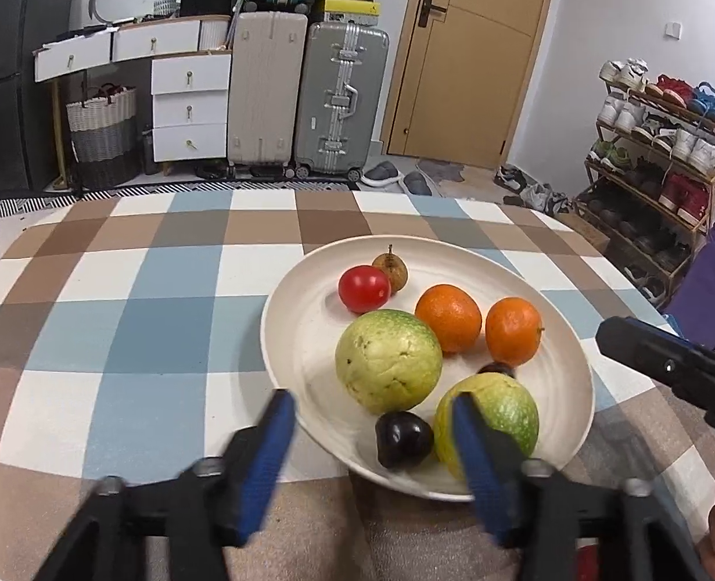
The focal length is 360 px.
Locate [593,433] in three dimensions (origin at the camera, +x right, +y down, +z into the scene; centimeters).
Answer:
(14.9, 8.9, 17.6)

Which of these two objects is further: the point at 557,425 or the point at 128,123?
the point at 128,123

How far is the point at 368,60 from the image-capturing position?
4.195 ft

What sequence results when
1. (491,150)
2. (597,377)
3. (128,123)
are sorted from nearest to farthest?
1. (597,377)
2. (128,123)
3. (491,150)

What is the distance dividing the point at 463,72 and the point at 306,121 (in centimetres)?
113.6

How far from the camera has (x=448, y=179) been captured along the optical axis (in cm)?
191.2

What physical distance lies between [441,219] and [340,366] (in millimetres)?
262

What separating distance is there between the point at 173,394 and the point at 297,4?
5.229 feet

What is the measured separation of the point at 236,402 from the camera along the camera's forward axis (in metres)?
0.17

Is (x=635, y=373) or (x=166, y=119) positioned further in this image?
(x=166, y=119)

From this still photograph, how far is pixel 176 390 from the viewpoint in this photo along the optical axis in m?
0.17

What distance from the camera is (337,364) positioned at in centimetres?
15.8

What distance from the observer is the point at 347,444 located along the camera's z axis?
0.504 ft

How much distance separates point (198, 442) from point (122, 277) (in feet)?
0.50

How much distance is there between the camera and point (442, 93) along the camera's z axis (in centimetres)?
191.4

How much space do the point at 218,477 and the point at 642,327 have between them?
0.560 ft

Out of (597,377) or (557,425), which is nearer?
(557,425)

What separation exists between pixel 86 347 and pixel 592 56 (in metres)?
2.40

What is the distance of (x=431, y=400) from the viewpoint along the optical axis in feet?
0.60

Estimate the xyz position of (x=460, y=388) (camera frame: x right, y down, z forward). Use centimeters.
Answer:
(4.3, 4.1, 14.1)

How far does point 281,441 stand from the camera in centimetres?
9.8

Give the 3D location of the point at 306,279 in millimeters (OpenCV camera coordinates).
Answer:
(-32, -7, 223)

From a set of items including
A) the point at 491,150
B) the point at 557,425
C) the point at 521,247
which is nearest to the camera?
the point at 557,425
